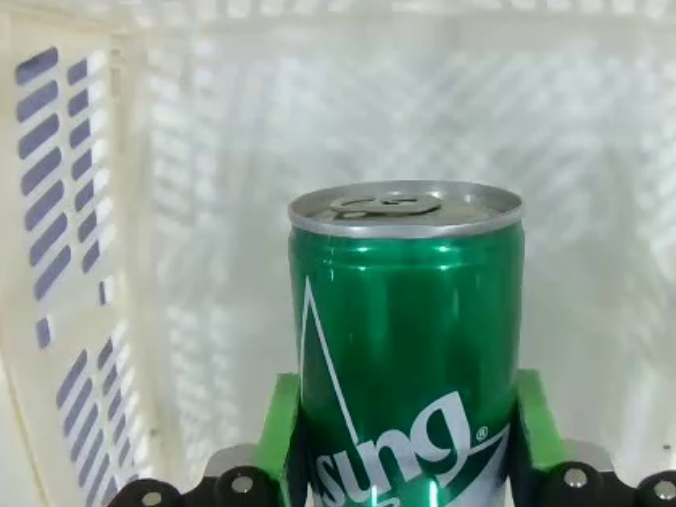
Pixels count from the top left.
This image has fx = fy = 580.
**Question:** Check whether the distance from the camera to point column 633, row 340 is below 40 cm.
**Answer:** yes

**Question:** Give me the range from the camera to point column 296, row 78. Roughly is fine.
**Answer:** 21 cm

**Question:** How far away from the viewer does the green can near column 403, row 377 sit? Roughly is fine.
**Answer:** 11 cm

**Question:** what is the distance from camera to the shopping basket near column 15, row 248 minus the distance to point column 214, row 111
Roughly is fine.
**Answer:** -6 cm

